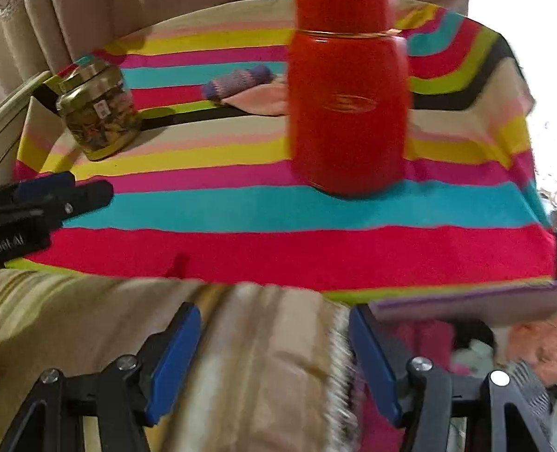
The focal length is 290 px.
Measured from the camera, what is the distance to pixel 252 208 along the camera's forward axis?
30.8 cm

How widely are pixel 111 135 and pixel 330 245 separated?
16.31 inches

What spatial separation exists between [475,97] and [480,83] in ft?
0.086

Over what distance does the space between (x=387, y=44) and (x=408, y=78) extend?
0.144 ft

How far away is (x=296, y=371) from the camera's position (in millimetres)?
152

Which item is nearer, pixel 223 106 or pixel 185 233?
pixel 185 233

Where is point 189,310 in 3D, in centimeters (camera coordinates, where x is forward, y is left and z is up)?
(11.2, 3.7, -3.5)

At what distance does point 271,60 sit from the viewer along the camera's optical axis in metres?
0.552

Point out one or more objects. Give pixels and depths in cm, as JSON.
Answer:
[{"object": "tall red flask", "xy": [346, 81], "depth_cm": 20.6}, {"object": "pink cloth", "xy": [265, 99], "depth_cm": 43.9}, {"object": "purple rolled sock", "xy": [238, 79], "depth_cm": 45.3}, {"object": "beige fringed cushion", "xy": [262, 407], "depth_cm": 13.2}, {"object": "gold lid", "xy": [88, 79], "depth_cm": 35.0}]

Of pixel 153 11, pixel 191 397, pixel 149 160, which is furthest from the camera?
pixel 153 11

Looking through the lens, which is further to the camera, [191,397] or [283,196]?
[283,196]

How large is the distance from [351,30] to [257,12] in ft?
1.597

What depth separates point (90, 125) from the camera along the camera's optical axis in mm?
387

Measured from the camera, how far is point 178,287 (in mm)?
208

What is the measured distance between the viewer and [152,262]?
0.927ft

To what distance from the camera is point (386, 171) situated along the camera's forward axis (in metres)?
0.273

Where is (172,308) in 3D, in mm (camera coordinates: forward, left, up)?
(182, 73, -57)

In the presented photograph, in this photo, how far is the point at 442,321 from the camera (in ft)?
0.758
